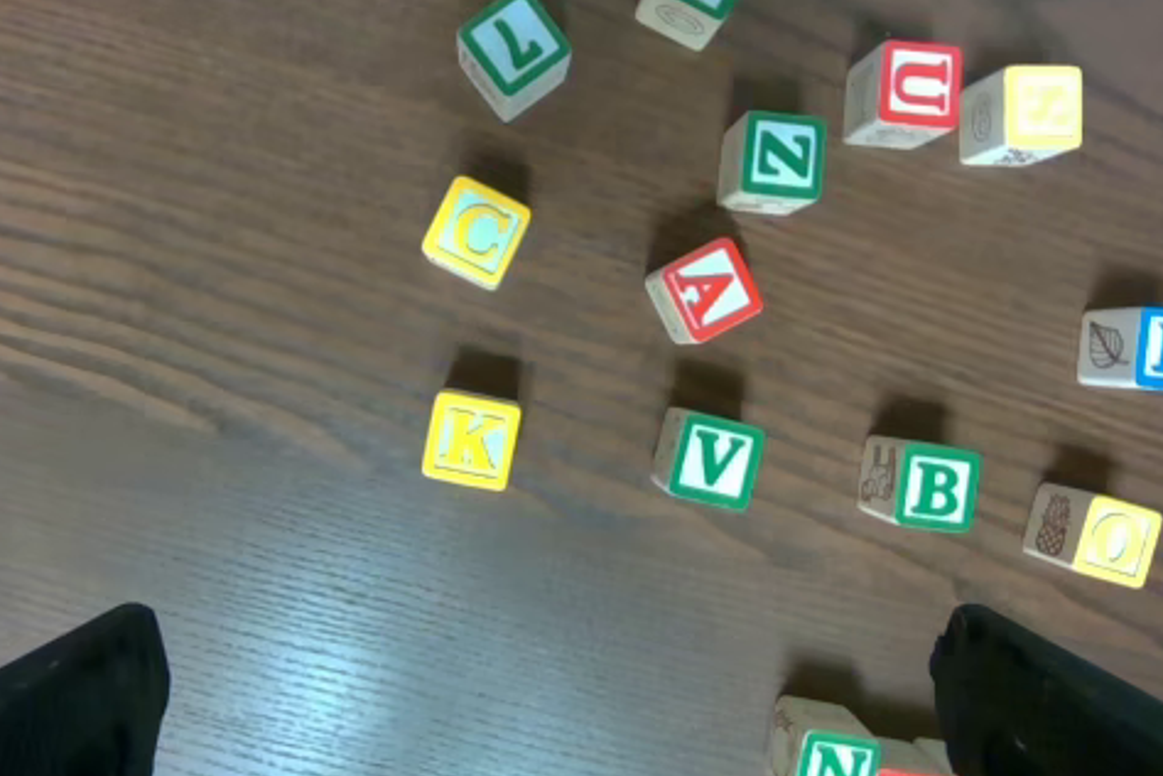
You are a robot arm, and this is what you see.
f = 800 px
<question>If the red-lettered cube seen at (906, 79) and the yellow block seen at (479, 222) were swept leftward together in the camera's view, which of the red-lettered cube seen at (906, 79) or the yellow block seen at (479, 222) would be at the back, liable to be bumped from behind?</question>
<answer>the red-lettered cube</answer>
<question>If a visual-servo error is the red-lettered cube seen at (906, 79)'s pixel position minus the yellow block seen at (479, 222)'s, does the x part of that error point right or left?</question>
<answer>right</answer>
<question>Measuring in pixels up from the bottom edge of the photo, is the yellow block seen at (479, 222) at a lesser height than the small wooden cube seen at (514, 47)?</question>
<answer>yes</answer>
